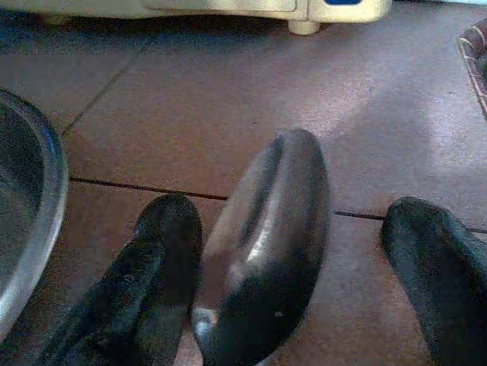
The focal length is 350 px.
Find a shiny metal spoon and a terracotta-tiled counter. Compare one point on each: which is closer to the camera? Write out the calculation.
Shiny metal spoon: at (262, 259), depth ≈ 7.9 cm
Terracotta-tiled counter: at (259, 103), depth ≈ 16.0 cm
Compare the depths: 7.9 < 16.0
Closer: shiny metal spoon
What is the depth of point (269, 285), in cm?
8.0
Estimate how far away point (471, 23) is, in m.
0.220
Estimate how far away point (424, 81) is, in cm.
17.5
